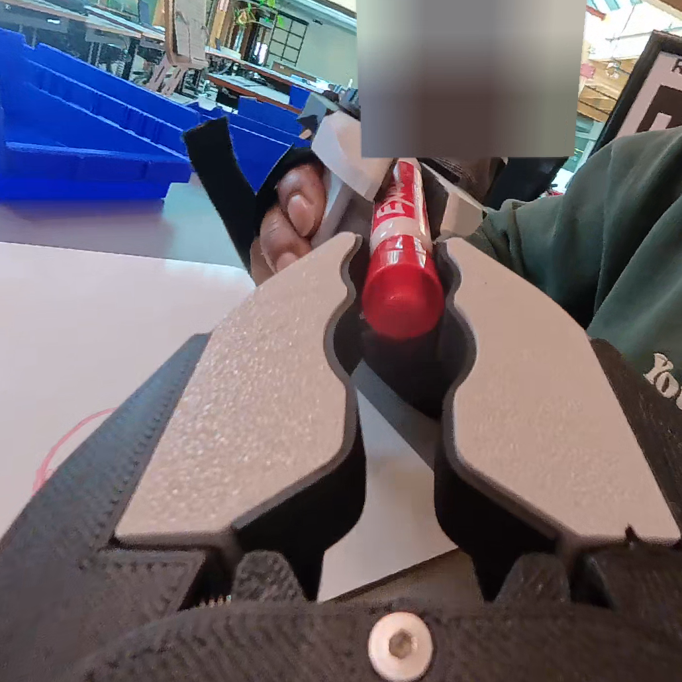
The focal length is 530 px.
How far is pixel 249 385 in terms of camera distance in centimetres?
8.8

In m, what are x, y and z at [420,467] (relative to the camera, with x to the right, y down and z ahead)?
(0.049, 0.070, 0.314)

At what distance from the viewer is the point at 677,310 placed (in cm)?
28.3

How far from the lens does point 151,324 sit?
0.361m

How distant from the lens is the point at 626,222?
353 mm

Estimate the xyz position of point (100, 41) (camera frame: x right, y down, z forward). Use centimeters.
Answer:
(-180.7, -233.3, 411.6)

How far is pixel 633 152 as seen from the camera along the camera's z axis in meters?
0.366

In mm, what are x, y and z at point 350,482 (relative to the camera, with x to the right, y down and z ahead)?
(2, 19, 79)

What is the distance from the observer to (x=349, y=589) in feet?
0.745

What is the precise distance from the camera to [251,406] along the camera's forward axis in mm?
84

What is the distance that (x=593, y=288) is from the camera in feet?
1.281

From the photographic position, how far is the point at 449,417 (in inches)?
3.13
